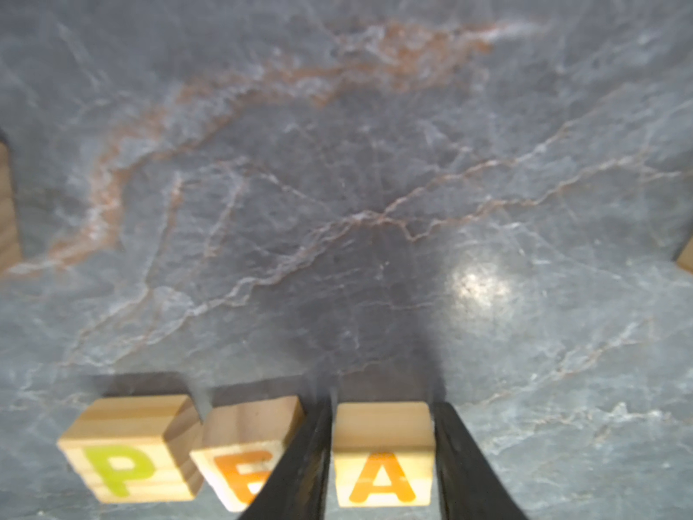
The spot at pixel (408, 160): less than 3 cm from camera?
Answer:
No
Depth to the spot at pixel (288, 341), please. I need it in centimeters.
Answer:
8.8 cm
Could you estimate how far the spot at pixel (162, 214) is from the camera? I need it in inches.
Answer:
2.9 in
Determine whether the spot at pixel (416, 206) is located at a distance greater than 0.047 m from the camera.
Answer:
Yes
